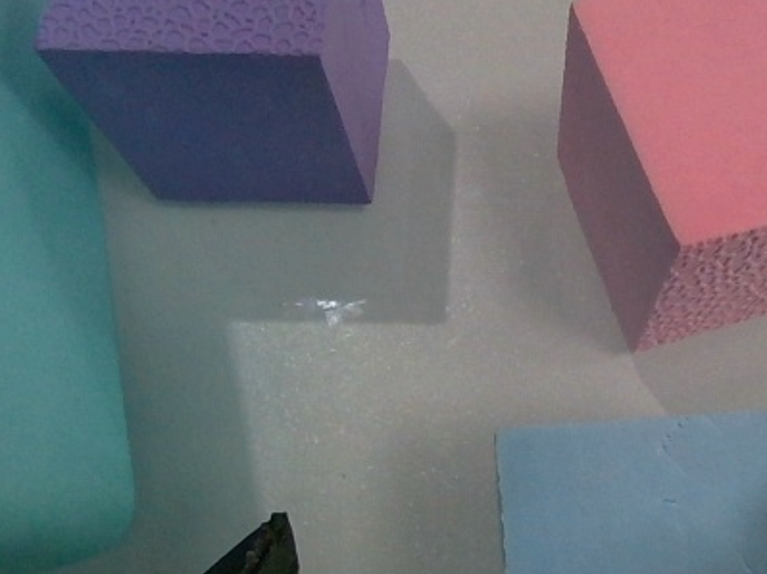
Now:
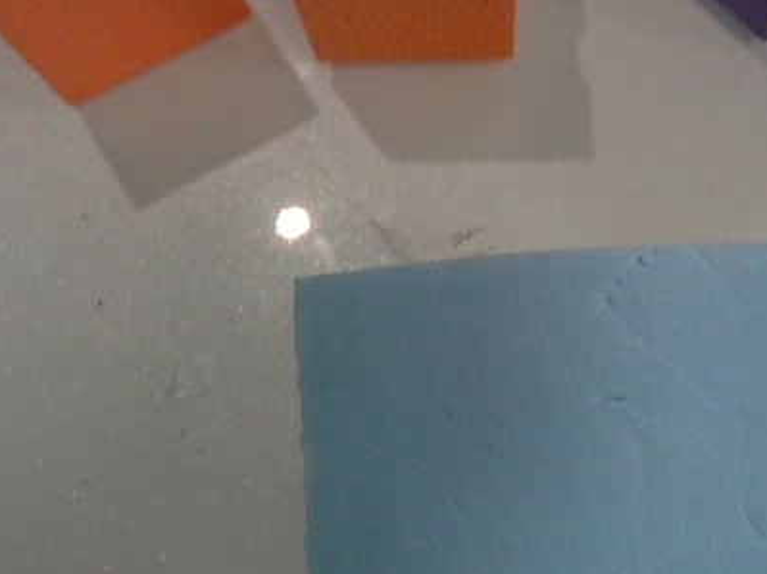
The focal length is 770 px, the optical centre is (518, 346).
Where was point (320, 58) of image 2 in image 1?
out of view
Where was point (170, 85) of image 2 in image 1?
out of view
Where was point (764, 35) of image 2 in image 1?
out of view
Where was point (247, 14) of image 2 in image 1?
out of view
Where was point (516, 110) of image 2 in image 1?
out of view
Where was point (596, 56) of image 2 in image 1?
out of view
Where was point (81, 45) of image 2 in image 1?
out of view
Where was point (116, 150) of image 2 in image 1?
out of view
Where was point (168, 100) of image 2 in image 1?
out of view
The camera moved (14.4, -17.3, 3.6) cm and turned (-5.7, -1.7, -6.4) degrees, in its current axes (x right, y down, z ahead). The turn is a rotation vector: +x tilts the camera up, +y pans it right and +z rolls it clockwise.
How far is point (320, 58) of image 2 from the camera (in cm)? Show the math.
Match in image 1: out of view, so can't triangulate
Depth ~ 22.7 cm
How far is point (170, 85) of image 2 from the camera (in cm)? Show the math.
Match in image 1: out of view, so can't triangulate
Depth ~ 23.0 cm
